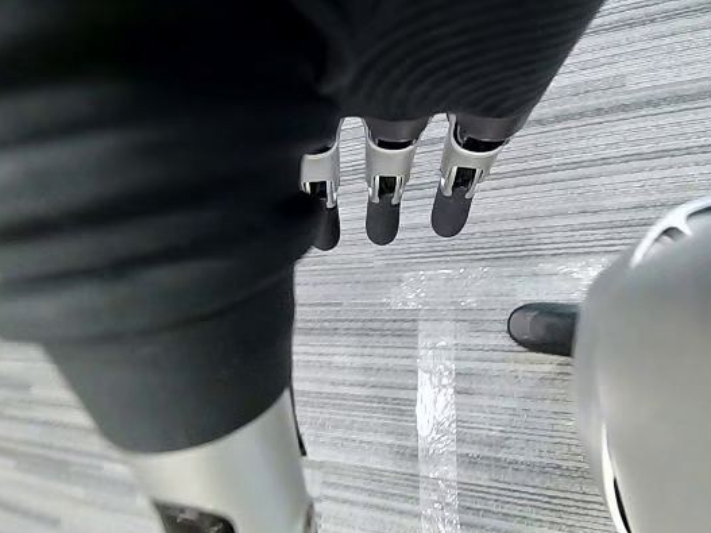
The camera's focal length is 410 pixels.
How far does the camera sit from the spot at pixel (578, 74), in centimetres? approximately 54.9 centimetres
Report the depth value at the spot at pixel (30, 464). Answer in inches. approximately 33.7 inches
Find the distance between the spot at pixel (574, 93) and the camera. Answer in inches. approximately 21.6 inches
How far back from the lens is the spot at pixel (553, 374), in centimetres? approximately 51.7 centimetres
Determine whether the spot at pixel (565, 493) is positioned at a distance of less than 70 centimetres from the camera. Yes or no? yes
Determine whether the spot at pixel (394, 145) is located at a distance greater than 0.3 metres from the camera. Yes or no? no
